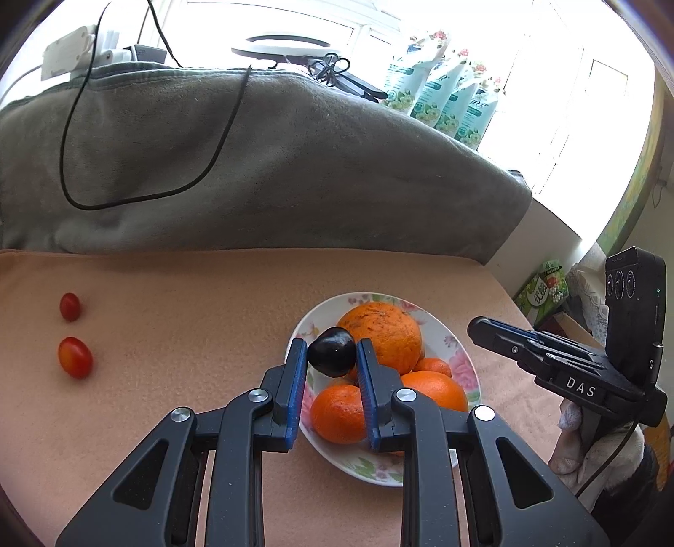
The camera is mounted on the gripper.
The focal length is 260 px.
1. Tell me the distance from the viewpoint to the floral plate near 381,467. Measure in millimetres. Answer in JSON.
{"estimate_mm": 139}
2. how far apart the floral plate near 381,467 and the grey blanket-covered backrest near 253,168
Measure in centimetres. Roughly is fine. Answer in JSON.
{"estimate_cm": 25}
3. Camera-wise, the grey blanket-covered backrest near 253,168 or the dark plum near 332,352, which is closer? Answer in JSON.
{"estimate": "dark plum"}
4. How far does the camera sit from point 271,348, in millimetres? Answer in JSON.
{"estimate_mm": 211}
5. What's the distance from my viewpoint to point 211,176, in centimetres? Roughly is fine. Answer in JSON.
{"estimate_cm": 19}
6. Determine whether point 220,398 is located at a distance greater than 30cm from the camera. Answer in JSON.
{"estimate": false}
